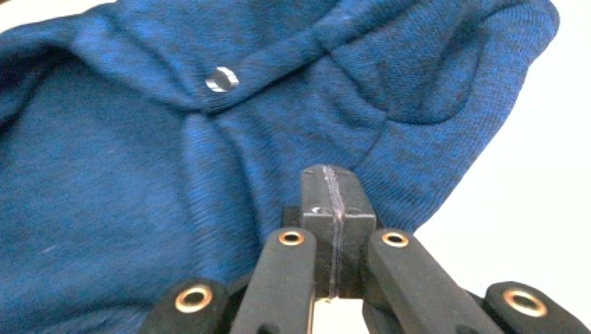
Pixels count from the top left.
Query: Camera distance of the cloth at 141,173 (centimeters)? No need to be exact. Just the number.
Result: 17
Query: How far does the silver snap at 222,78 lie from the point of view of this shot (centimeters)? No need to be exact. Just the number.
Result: 17
